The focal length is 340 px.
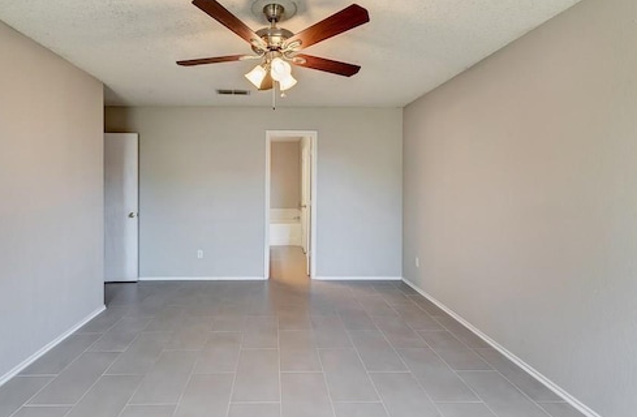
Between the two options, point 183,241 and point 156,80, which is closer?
point 156,80

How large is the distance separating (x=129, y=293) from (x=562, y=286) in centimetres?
406

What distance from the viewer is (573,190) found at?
2164mm

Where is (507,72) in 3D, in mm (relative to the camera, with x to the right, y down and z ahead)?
(1396, -1035, 2668)

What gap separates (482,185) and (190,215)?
342cm

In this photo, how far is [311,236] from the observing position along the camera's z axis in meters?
4.72

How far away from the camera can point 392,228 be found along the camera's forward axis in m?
4.80

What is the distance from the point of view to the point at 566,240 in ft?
7.34

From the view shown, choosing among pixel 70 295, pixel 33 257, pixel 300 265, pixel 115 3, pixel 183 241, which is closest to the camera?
pixel 115 3

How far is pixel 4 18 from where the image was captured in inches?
72.5

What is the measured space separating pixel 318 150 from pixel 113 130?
109 inches

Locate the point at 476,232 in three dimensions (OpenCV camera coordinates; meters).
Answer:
(1.35, 0.20, 3.17)

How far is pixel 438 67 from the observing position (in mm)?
3091

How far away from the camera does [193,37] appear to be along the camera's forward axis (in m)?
2.22

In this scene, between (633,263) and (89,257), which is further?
(89,257)

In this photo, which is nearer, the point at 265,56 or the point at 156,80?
the point at 265,56

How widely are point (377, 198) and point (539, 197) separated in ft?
7.93

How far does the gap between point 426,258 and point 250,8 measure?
129 inches

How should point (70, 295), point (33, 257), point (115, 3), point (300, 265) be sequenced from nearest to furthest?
point (115, 3) < point (33, 257) < point (70, 295) < point (300, 265)

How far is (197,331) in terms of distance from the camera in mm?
2948

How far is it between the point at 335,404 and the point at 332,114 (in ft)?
11.4

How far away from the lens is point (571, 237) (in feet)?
7.22

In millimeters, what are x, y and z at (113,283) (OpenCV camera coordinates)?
(-2687, 973, 4205)
